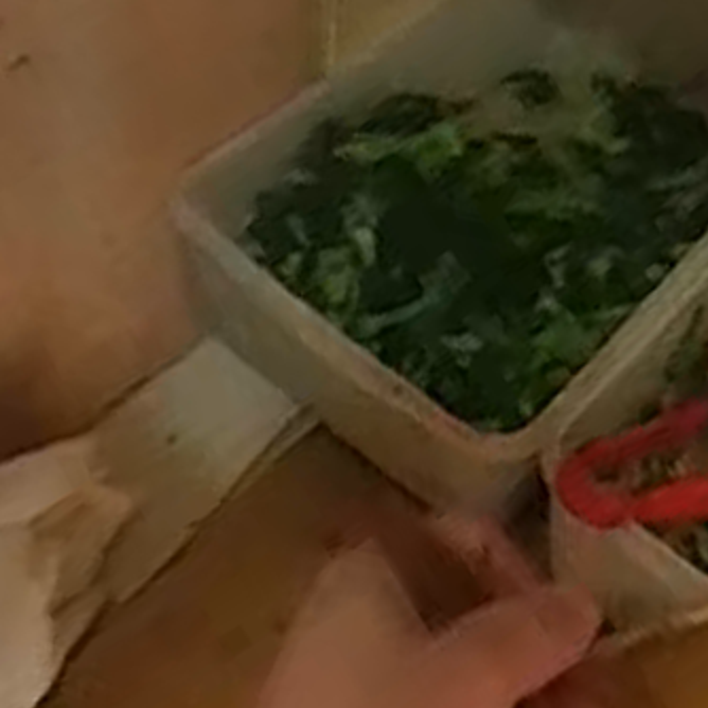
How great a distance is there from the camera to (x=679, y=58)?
0.97 meters

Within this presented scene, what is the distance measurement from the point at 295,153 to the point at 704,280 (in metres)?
0.21

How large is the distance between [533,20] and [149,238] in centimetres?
30.0

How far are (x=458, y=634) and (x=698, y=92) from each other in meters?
0.60

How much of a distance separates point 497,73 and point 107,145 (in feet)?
1.04

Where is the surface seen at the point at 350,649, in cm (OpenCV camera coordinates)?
(-0.1, 7.6, 43.4)

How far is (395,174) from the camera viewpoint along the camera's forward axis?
81.0 centimetres

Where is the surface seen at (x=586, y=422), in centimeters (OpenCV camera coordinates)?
(9.7, 2.9, 70.2)

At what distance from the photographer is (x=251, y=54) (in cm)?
75.3

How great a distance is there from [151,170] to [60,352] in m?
0.10

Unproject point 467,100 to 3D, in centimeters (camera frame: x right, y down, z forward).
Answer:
(6.4, -14.4, 95.3)

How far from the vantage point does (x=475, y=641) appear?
17.25 inches

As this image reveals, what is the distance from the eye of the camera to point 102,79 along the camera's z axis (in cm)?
68.9

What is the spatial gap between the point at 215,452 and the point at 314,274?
116mm

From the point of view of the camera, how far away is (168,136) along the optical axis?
2.449ft

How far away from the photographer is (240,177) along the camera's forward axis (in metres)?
0.81

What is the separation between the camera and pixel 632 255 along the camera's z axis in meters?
0.84

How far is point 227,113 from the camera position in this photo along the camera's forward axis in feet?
2.52
